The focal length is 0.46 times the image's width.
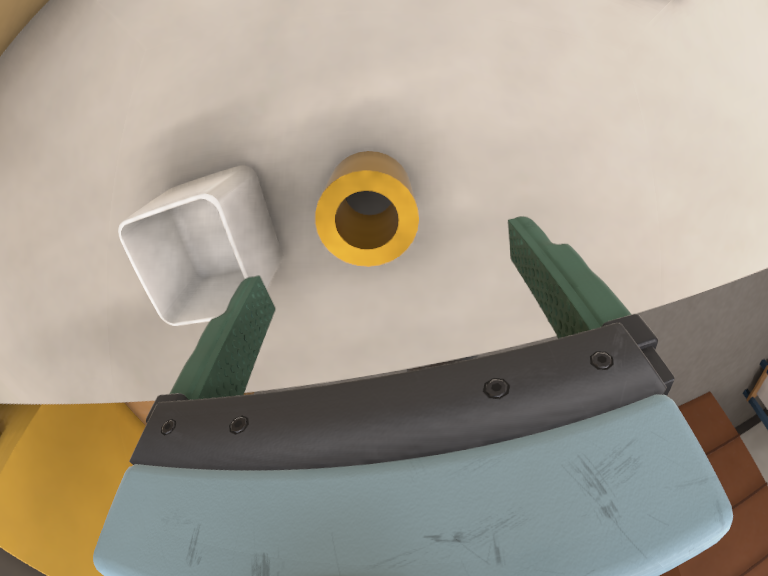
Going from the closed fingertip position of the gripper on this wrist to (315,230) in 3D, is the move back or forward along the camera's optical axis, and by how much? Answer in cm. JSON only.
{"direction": "forward", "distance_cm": 7.7}

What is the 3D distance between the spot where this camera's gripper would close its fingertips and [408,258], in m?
0.091

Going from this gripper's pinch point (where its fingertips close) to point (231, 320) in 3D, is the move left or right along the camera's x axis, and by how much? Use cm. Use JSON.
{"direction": "left", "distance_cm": 5.8}

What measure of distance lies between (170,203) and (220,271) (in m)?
0.093

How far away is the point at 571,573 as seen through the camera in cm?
2.8

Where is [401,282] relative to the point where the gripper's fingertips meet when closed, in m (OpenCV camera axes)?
(0.013, 0.006, 0.099)

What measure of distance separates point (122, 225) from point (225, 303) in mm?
79

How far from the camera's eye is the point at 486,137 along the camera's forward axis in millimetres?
196

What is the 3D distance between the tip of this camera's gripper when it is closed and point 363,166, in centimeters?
5.3

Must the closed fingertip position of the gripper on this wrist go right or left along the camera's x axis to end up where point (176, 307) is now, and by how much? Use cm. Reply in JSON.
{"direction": "left", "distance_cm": 13.6}

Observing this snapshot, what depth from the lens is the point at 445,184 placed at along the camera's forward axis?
0.213 meters

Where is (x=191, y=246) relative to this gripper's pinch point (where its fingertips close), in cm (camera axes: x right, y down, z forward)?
(-13.9, -2.1, 7.6)

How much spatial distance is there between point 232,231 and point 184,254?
8.9 centimetres

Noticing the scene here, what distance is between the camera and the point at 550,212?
0.222m

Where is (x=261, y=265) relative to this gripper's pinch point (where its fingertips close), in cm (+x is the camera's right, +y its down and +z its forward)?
(-7.1, -0.3, 4.3)

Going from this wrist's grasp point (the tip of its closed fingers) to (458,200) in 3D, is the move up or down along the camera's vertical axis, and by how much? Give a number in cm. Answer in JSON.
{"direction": "up", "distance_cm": 4.7}

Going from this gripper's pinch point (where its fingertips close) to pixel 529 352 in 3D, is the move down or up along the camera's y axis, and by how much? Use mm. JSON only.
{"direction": "down", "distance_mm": 22}

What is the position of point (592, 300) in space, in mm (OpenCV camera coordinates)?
(57, 3, 85)

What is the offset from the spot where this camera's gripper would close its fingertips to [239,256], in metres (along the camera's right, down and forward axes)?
(-0.074, -0.007, 0.017)

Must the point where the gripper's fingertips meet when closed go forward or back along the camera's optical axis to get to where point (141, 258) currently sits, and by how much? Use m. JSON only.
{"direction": "forward", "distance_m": 0.024}
